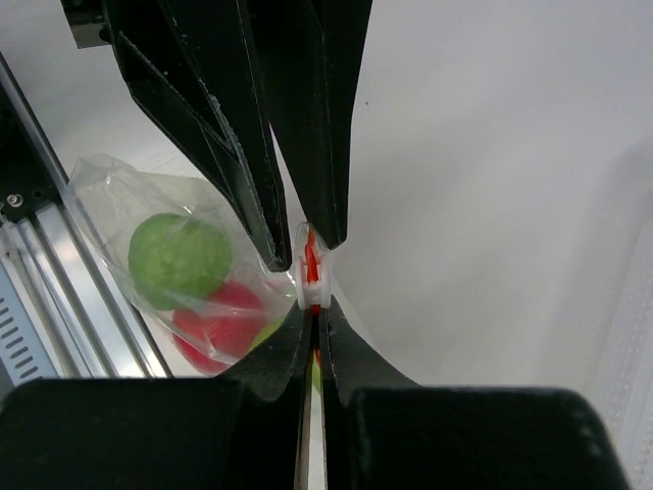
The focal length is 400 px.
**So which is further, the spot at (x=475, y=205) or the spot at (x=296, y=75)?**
the spot at (x=475, y=205)

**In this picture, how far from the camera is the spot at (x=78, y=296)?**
0.39 m

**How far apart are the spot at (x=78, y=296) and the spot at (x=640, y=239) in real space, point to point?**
0.57 m

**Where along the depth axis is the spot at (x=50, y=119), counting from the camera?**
0.42 m

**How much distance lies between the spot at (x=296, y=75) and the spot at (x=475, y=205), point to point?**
0.34 m

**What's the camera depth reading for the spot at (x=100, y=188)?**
0.41 m

